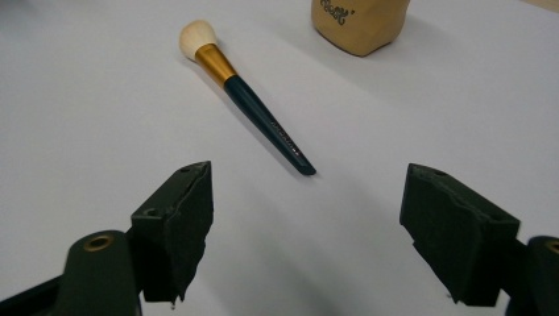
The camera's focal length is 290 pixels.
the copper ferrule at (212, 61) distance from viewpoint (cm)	23
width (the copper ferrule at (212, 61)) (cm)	2
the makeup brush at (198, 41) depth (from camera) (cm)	24
